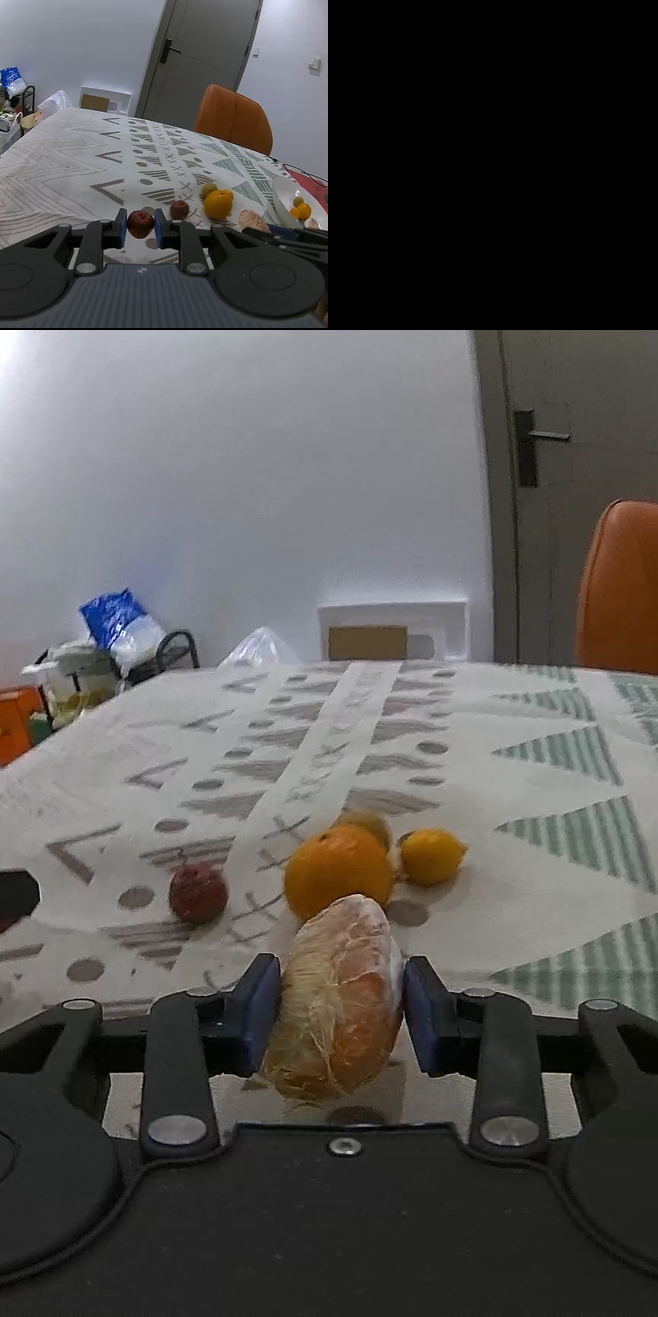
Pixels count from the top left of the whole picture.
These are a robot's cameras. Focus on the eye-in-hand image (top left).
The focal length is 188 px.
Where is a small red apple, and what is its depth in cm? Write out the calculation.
Position in the image: (140, 223)
Opposite edges: (133, 236), (146, 211)
Apparent size = sqrt((146 - 133)**2 + (236 - 211)**2) = 28 px
Real size ~ 2.1 cm
Distance from the camera = focal length * real size / apparent size = 188 * 2.1 / 28 = 14.1 cm
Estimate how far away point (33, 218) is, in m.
0.171
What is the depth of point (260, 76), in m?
1.237
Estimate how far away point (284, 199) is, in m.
0.331
